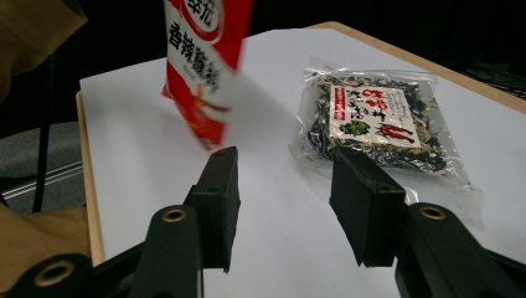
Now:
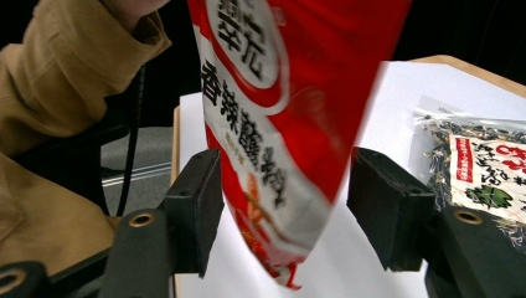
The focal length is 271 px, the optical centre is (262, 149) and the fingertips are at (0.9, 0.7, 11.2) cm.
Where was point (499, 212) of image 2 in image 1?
[361, 138]
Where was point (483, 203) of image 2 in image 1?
[351, 133]
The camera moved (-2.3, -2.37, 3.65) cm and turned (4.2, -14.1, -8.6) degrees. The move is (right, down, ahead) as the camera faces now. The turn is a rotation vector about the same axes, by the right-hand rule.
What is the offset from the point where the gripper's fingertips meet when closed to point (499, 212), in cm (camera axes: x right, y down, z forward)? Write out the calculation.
Same point in image 1: (361, 138)
Lens distortion: small
With the camera's turn undone = (361, 138) rotated by (-4.2, 14.1, 8.6) degrees = (445, 180)
Disparity in x = 445 - 499 = -54 px
Pixels from centre = 445 - 262 = 183 px
Depth = (focal length · move right - pixels from centre · move ahead) / disparity = (271 · (-2.3) - 183 · 3.65) / (-54) = (-623.3 - 667.95) / (-54) = -1291.25 / (-54) = 23.9 cm
Right of the camera ≈ 21.1 cm
Down from the camera ≈ 5.7 cm
From the fingertips = (right, down, depth) - fingertips = (21.1, 5.7, 23.9) - (0.9, 0.7, 11.2) = (20.2, 5.0, 12.7) cm
Between the fingers? no
